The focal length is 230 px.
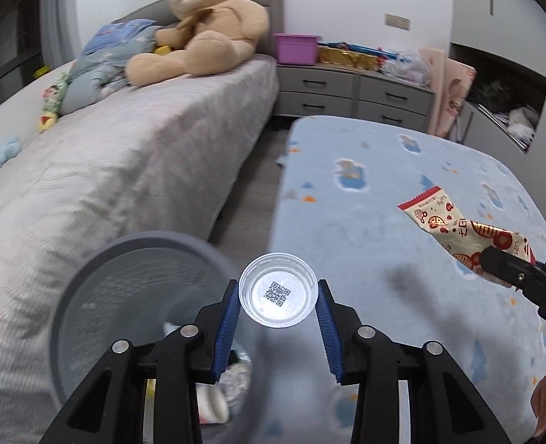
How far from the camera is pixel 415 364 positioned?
0.057m

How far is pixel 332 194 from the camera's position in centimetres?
31.8

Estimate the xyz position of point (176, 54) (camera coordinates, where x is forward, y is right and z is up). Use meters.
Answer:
(0.823, -0.457, 0.800)

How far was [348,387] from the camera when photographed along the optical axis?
0.154m

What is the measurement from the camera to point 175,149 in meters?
0.484

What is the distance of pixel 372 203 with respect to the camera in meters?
0.304

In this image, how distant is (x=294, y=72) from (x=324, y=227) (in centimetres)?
117.7

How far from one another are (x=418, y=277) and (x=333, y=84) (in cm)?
122.6

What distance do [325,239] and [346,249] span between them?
1.10 inches

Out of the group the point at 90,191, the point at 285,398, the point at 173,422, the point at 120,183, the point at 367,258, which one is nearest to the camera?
the point at 173,422

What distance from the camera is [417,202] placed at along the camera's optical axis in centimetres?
16.3

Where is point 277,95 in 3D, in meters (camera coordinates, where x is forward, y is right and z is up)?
(1.194, 0.023, 0.727)

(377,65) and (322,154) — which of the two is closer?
(322,154)

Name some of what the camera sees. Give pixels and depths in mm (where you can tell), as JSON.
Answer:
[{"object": "grey bed", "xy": [132, 173], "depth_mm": 369}, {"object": "big teddy bear", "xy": [208, 37]}, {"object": "clear plastic lid", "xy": [277, 295]}, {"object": "grey mesh trash bin", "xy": [132, 298]}]

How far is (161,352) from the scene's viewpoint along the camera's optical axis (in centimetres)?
6.1

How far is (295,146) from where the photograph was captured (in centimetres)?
41.1

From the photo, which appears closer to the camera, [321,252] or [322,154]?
[321,252]

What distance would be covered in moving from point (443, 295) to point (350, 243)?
5.14 inches
